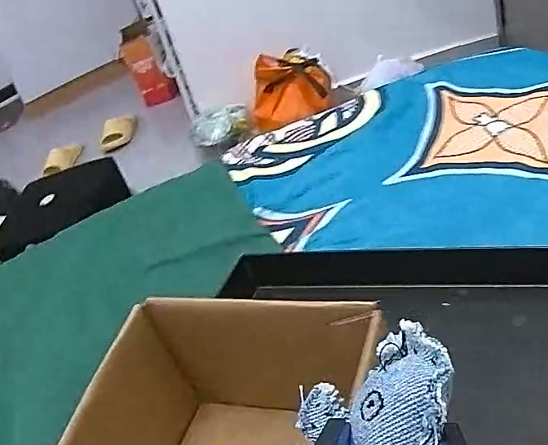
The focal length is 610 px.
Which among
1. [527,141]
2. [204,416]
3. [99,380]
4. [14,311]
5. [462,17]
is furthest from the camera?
[462,17]

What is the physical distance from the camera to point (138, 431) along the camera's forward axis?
13.09 inches

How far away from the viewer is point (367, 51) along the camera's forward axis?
1582mm

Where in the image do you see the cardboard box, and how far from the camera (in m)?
(214, 371), 0.361 m

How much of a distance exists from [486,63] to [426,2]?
0.998 m

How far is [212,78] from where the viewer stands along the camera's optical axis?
1557mm

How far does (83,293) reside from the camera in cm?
57.5

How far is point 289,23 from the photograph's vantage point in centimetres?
151.2

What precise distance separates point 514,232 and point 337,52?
1.226m

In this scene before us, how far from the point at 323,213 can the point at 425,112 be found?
0.554ft

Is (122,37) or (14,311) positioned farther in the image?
(122,37)

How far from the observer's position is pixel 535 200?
454 millimetres

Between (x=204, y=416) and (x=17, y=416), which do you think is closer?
(x=204, y=416)

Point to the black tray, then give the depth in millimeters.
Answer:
(508, 322), 362 millimeters

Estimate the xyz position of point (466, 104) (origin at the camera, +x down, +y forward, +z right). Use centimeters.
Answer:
(-12.5, 60.0, 19.5)

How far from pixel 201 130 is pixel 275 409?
1.196 m

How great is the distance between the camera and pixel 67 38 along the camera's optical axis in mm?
2482

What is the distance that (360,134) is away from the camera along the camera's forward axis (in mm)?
609

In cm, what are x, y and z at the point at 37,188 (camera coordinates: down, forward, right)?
(-9.0, 137.9, -56.7)
